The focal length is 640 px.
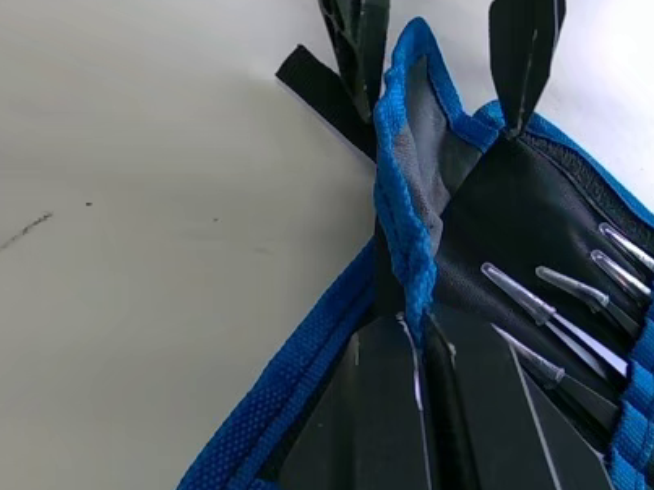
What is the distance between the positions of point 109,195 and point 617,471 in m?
0.138

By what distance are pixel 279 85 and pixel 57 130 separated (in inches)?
2.66

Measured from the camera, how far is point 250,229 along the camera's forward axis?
6.43 inches

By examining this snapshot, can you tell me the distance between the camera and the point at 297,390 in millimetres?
131

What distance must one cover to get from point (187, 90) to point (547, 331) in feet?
0.396

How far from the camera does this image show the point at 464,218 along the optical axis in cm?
18.8

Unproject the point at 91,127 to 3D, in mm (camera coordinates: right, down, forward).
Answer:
(-60, -30, 167)

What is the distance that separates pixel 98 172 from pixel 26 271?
0.033m

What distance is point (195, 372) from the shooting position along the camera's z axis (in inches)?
5.21

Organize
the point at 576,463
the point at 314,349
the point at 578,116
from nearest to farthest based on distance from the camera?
the point at 576,463, the point at 314,349, the point at 578,116

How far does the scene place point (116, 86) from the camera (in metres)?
0.178

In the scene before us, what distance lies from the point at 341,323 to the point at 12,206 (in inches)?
3.09

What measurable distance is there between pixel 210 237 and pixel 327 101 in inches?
2.62

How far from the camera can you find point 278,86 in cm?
19.9

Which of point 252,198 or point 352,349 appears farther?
point 252,198

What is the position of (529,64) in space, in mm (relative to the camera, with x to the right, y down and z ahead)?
(60, -53, 188)

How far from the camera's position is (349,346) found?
78 mm

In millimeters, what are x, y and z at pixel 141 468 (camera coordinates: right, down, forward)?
(-34, 41, 116)

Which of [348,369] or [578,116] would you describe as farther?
[578,116]

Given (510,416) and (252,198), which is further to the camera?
(252,198)

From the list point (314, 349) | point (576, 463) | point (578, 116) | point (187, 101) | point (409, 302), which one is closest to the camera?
point (576, 463)

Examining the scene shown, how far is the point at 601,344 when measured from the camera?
17.4 centimetres

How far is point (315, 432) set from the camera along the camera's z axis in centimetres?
6.8
